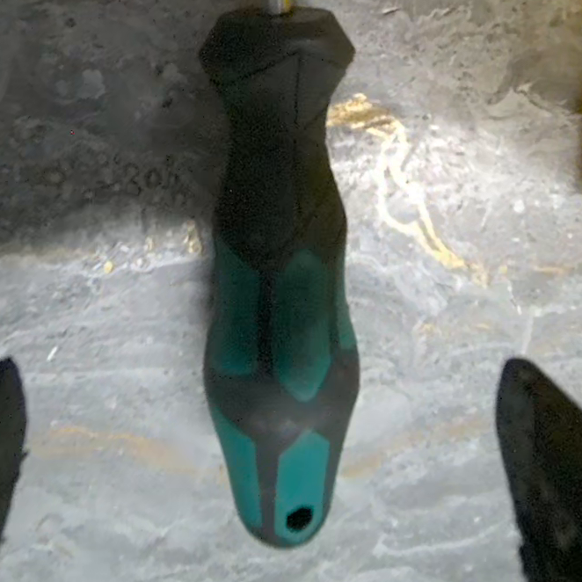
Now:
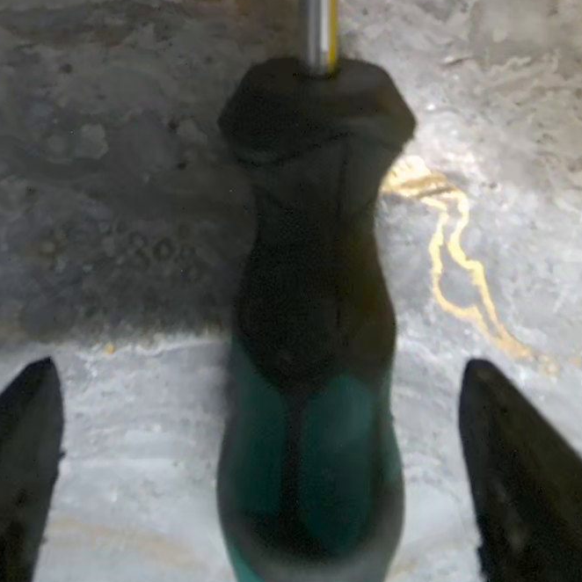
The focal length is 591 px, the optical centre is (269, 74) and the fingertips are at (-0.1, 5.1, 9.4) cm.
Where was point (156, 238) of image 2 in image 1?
[146, 168]
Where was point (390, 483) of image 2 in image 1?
[345, 351]
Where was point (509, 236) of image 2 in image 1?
[440, 160]
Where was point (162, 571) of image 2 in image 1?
[157, 474]
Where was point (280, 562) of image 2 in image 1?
[258, 414]
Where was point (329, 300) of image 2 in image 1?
[290, 190]
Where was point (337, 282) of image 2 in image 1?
[297, 176]
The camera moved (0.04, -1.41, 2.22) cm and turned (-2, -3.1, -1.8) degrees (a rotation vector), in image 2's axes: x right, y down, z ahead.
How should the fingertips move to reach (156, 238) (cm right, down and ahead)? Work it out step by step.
In image 1: (146, 168)
Lens distortion: small
Corrected for the turn = (146, 168) rotated by (2, 3.1, 1.8) degrees = (177, 143)
Shift in y = 143 - 238 = -95 px
Pixels from centre = 143 - 74 = 69 px
Depth = (focal length × move down - pixels from centre × move ahead) / shift = (591 × (-1.41) - 69 × 2.22) / (-95) = (-833.31 - 153.18) / (-95) = -986.49 / (-95) = 10.4 cm
Right of the camera ≈ -2.0 cm
Down from the camera ≈ 2.7 cm
Offset = (right, down, depth) - fingertips = (-2.0, 2.7, 10.4) - (-0.1, 5.1, 9.4) = (-1.9, -2.4, 1.0) cm
Between the fingers? no
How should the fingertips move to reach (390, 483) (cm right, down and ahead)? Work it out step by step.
In image 1: (345, 351)
Lens distortion: small
Corrected for the turn = (345, 351) rotated by (2, 3.1, 1.8) degrees = (368, 331)
Shift in y = 331 - 483 = -152 px
Pixels from centre = 331 - 74 = 257 px
Depth = (focal length × move down - pixels from centre × move ahead) / shift = (591 × (-1.41) - 257 × 2.22) / (-152) = (-833.31 - 570.54) / (-152) = -1403.85 / (-152) = 9.2 cm
Right of the camera ≈ 1.9 cm
Down from the camera ≈ 6.0 cm
Offset = (right, down, depth) - fingertips = (1.9, 6.0, 9.2) - (-0.1, 5.1, 9.4) = (2.0, 0.9, -0.2) cm
Between the fingers? yes
